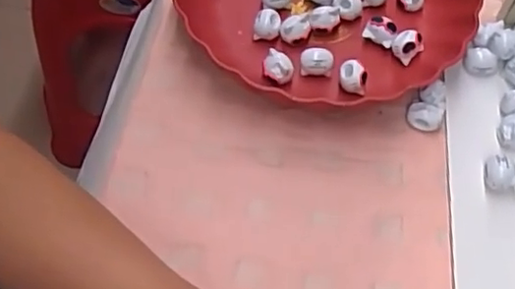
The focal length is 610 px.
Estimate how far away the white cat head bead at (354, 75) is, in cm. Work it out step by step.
Endpoints: (352, 59), (352, 94)
Actual span ≈ 2.8 cm
Span in pixels = 94 − 59 = 35 px
Depth = focal length × actual span / span in pixels = 610 × 2.8 / 35 = 48.8 cm
